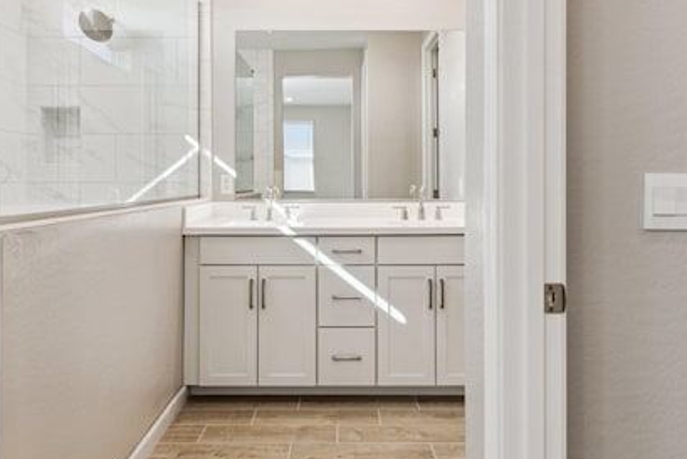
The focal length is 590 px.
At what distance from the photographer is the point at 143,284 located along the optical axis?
92.8 inches

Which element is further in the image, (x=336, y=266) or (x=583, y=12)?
(x=336, y=266)

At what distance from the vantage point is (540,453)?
0.98 meters

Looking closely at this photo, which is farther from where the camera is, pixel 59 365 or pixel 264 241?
pixel 264 241

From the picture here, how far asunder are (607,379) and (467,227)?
1.23ft

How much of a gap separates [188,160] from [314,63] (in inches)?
36.0

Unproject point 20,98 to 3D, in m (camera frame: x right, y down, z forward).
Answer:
(-0.90, -0.37, 1.62)

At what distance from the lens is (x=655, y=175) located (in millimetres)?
999

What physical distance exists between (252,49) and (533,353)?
282 centimetres

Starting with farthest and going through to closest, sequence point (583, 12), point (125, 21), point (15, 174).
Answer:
point (125, 21) → point (15, 174) → point (583, 12)

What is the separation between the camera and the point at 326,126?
3.39 meters

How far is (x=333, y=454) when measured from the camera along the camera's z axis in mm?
2451

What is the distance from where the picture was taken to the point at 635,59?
99 cm

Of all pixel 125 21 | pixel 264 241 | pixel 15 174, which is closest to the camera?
pixel 15 174

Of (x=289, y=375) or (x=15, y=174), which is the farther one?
(x=289, y=375)

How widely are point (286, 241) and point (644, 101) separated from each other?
2114 mm

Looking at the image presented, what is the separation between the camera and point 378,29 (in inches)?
132

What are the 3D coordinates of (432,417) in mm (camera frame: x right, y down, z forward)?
(414, 869, 2835)

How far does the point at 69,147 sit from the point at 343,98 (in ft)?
5.90

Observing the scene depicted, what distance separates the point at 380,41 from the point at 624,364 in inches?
106

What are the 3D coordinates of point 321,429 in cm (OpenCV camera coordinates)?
(-10, 88, 269)

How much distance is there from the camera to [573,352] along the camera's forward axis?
102cm

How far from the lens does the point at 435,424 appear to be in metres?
2.76
